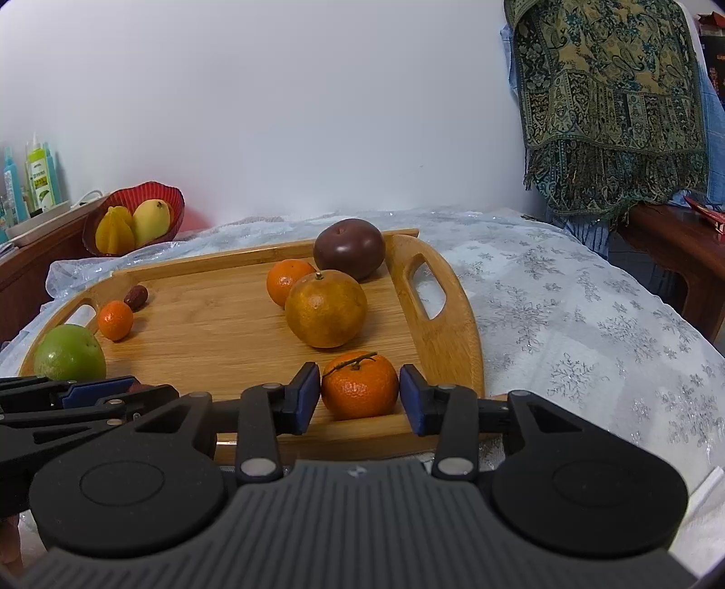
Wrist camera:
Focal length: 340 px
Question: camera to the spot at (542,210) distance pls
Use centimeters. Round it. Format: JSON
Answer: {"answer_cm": 67}

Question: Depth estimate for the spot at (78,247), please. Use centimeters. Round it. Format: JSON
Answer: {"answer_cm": 47}

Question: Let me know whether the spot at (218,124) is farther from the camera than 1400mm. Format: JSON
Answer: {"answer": false}

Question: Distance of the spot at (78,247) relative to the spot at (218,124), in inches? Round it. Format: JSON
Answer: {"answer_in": 15}

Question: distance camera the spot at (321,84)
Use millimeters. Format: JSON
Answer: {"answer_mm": 554}

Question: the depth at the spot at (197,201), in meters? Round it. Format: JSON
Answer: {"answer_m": 0.65}

